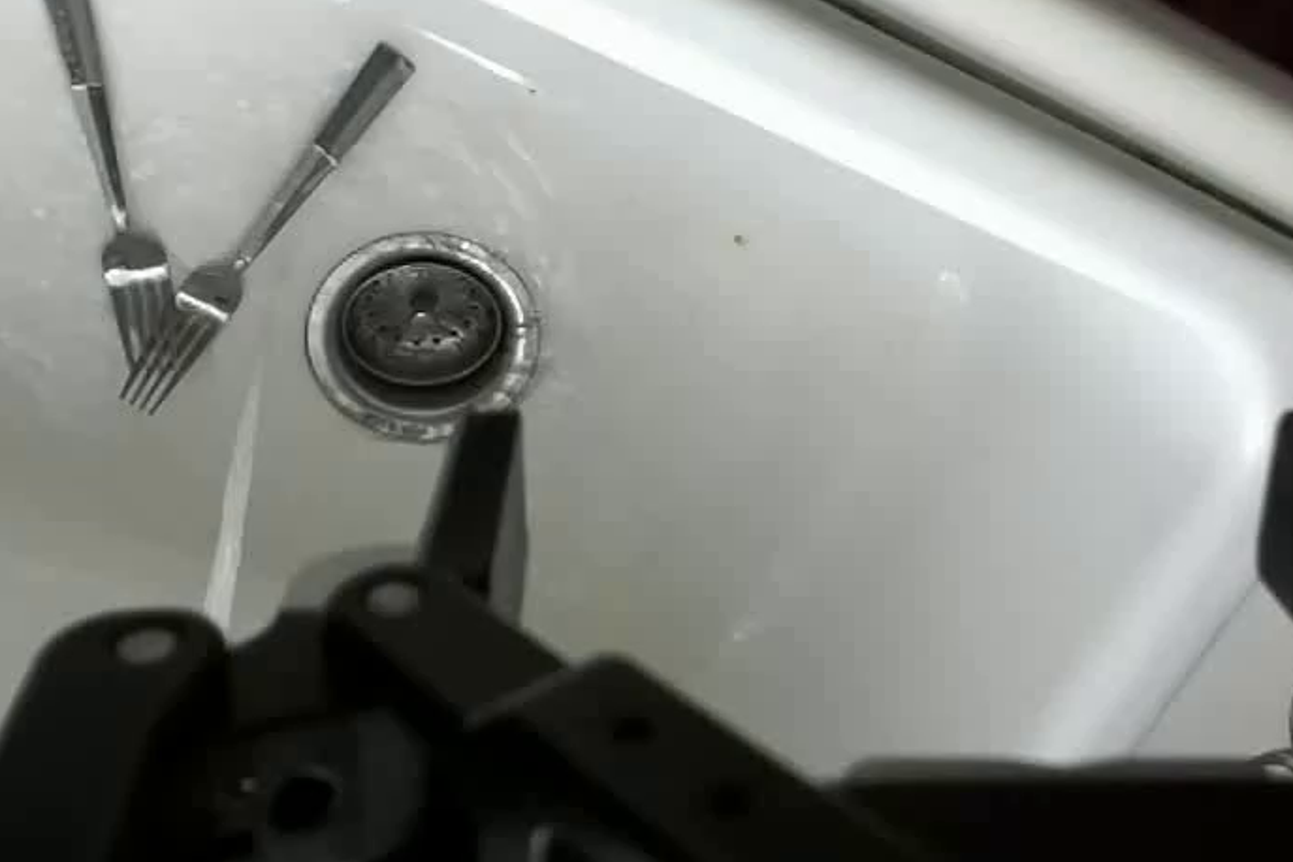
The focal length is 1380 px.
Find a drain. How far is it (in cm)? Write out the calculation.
Location: (424, 317)
Edges: (315, 377), (526, 292)
Span in the image = √((526 − 315)² + (377 − 292)²) = 227 px
Physical span ≈ 11.3 cm
Depth = focal length × physical span ÷ span in the image = 1380 × 11.3 ÷ 227 = 68.7 cm
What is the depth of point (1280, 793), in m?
0.10
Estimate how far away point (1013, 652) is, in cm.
65.1
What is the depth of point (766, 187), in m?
0.67
